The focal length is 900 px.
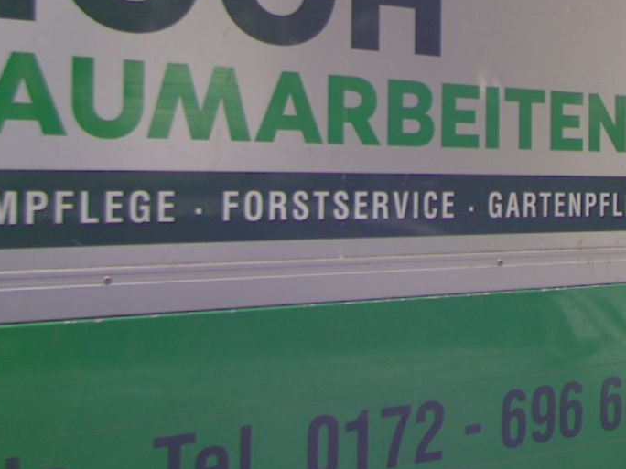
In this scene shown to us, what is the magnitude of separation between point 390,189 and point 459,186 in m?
0.22

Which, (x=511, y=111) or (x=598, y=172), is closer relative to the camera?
(x=511, y=111)

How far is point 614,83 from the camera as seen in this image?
66.9 inches

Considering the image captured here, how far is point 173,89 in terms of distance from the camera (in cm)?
130

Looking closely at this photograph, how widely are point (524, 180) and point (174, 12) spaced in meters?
0.71

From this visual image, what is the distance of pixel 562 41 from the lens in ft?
5.22

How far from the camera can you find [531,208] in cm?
159

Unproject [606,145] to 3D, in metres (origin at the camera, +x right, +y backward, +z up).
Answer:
(0.56, -1.67, 0.16)

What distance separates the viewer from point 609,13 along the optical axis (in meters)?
1.64

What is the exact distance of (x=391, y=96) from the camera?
1.42m

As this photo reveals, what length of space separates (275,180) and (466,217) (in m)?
0.38

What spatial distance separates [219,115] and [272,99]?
8 centimetres

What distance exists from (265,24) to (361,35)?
13 cm

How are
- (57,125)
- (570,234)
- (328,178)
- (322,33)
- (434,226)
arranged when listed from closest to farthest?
(57,125) → (328,178) → (322,33) → (434,226) → (570,234)

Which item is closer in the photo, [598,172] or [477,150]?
[477,150]

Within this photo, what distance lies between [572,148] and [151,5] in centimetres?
81

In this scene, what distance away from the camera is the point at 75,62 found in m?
1.12

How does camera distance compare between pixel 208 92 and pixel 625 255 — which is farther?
pixel 625 255

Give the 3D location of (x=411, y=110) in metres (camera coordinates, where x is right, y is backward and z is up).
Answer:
(0.16, -1.41, 0.19)

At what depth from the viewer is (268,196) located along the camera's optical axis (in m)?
1.27

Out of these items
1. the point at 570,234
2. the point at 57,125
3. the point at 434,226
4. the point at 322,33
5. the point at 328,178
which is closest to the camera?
the point at 57,125

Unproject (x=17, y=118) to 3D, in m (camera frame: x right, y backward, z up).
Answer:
(-0.33, -1.07, 0.13)

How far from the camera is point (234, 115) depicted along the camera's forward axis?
1.24m
